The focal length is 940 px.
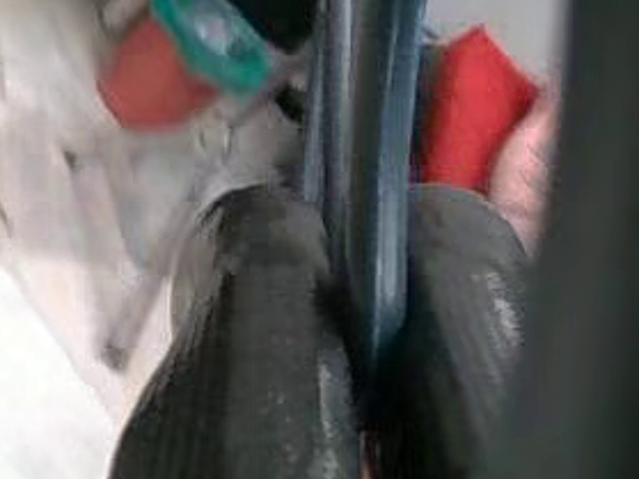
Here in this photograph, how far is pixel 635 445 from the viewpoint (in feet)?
0.201

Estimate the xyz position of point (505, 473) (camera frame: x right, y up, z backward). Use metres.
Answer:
(0.013, -0.017, -0.069)

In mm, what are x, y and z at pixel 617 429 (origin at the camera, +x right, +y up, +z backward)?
(19, -12, -62)

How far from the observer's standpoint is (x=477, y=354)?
6.9 centimetres

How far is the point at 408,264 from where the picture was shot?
75mm

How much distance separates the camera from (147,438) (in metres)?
0.067

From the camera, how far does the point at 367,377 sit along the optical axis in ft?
0.238

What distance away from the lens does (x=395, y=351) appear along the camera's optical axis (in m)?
0.072

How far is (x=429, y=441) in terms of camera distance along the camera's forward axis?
7.1cm

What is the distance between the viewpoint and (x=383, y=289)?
7.1 centimetres

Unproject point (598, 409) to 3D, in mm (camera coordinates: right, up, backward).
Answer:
(18, -11, -63)

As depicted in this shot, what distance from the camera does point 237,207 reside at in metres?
0.083
